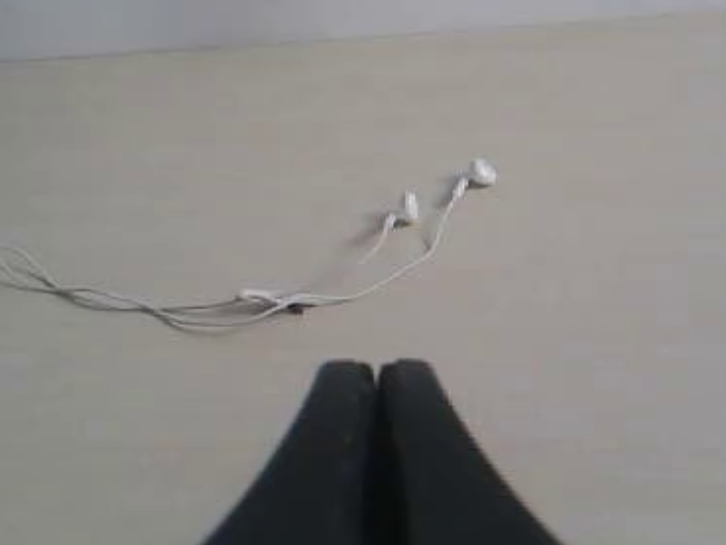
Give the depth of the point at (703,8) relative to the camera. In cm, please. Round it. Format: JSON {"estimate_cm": 72}
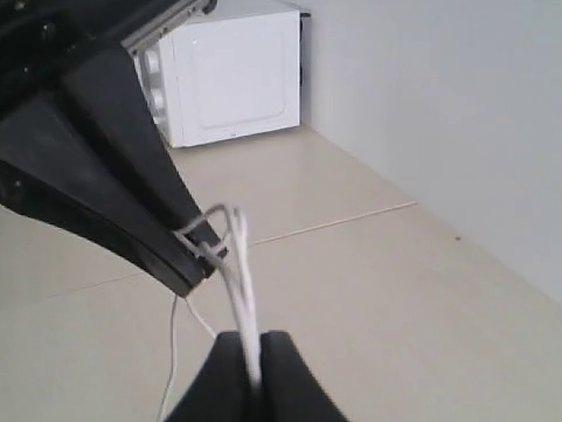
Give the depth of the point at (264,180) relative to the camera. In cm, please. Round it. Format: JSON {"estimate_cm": 105}
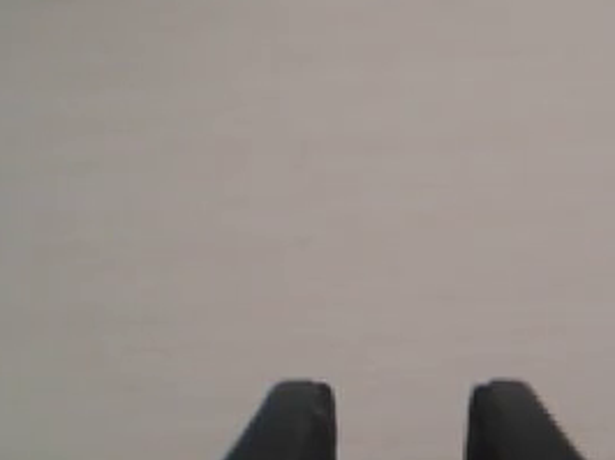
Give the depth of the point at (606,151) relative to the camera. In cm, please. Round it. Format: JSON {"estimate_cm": 51}
